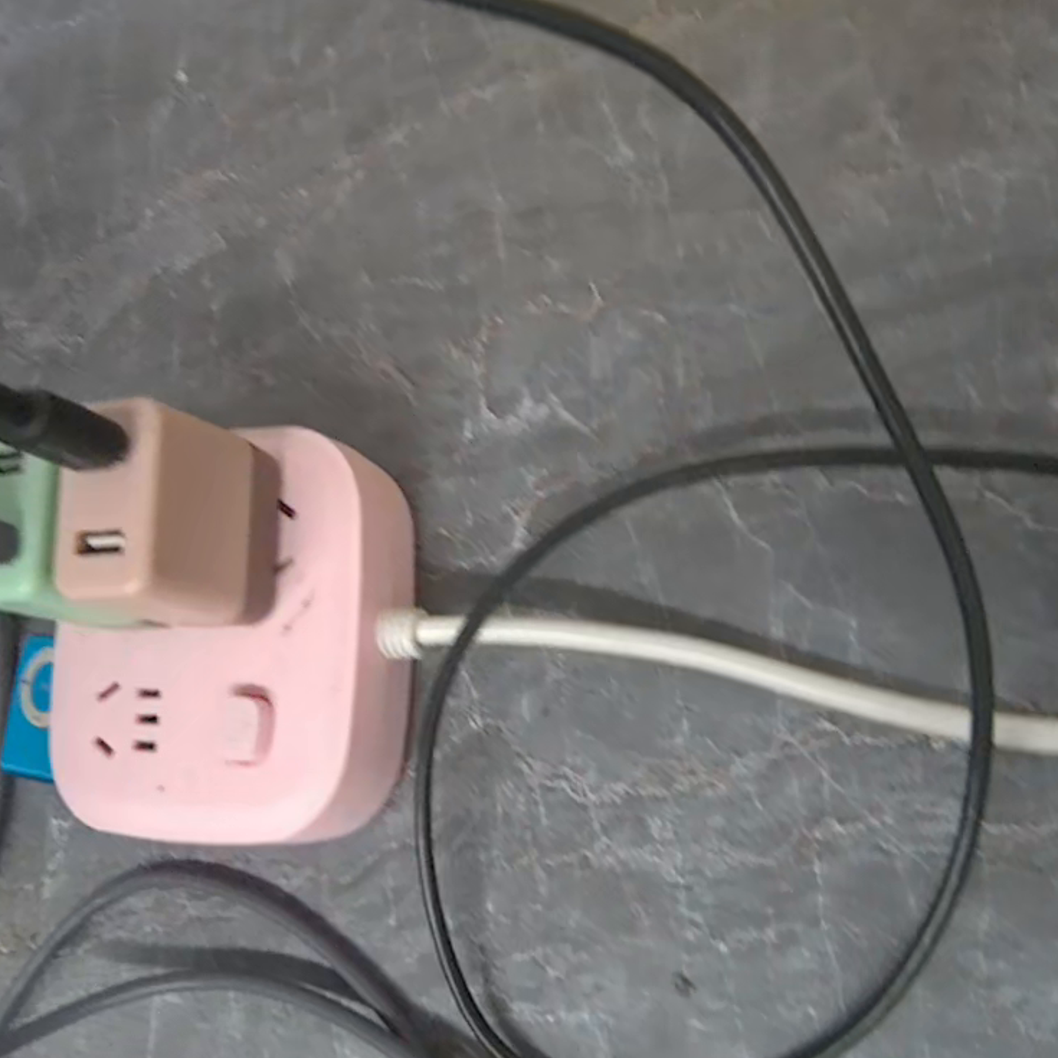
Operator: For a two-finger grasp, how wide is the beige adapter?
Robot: 0.05 m
